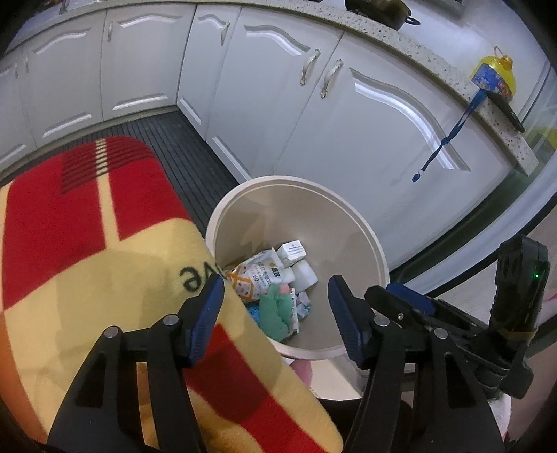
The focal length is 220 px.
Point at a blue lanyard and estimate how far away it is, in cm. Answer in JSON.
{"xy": [449, 136], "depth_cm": 24.6}
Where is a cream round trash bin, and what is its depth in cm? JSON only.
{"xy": [362, 230], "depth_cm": 34.0}
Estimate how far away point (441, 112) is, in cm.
25.8
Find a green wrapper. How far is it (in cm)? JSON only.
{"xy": [277, 310], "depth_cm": 38.7}
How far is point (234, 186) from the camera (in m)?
0.881
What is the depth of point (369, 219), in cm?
47.6
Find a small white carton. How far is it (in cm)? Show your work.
Position in the image: (294, 251)
Opposite edges: (280, 259), (302, 245)
Size in pixels = √((302 − 280)² + (259 − 245)²) = 26 px
True size ≈ 5.2 cm
Distance = focal length × true size / size in pixels = 220 × 5.2 / 26 = 44.0 cm
